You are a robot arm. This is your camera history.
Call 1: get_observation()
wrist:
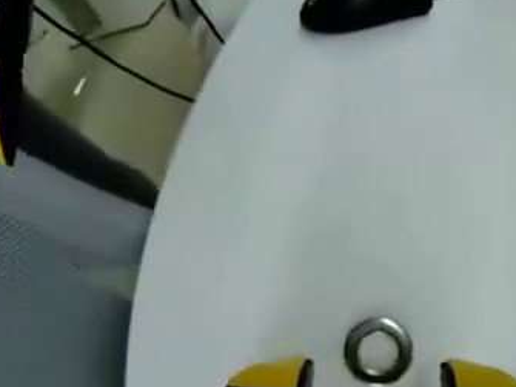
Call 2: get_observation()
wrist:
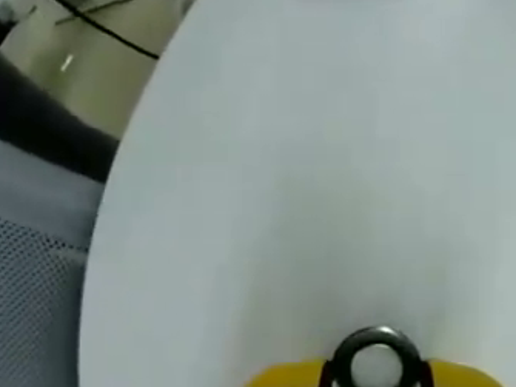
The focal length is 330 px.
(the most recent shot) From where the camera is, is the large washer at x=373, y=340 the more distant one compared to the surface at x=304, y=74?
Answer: No
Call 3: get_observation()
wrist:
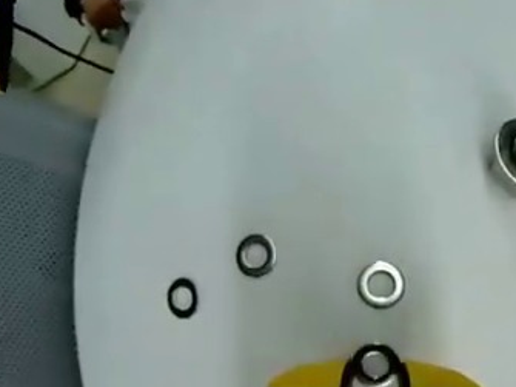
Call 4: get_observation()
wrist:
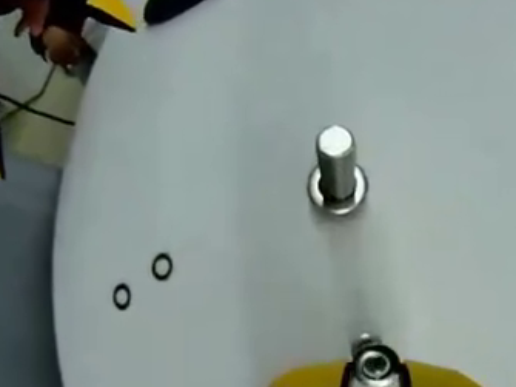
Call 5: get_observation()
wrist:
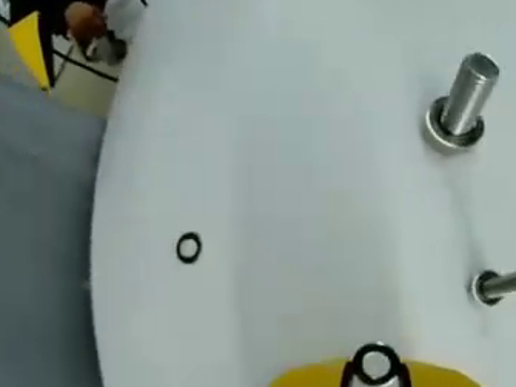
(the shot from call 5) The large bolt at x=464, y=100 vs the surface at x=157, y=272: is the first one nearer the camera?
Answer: Yes
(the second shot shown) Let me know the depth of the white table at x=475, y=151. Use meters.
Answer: 0.121 m
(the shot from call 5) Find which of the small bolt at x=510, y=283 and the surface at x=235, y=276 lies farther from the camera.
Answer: The surface at x=235, y=276
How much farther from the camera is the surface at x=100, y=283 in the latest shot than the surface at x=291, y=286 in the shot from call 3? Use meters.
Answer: 0.074 m
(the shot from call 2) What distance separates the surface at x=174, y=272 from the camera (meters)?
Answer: 0.149 m
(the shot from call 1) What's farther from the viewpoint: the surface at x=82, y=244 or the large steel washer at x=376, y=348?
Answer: The surface at x=82, y=244
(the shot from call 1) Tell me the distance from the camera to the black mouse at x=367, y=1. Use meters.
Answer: 0.207 m
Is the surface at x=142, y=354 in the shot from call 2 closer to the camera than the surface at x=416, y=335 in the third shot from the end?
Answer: No
